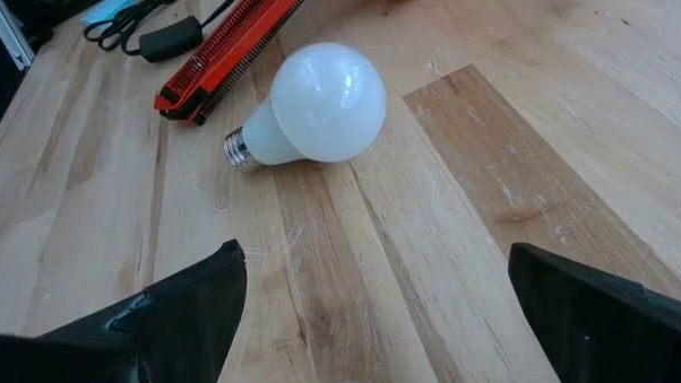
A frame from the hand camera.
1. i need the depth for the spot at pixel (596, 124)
About 16.0 centimetres
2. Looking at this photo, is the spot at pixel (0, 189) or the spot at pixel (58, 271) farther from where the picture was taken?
The spot at pixel (0, 189)
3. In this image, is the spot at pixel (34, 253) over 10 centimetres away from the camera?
Yes
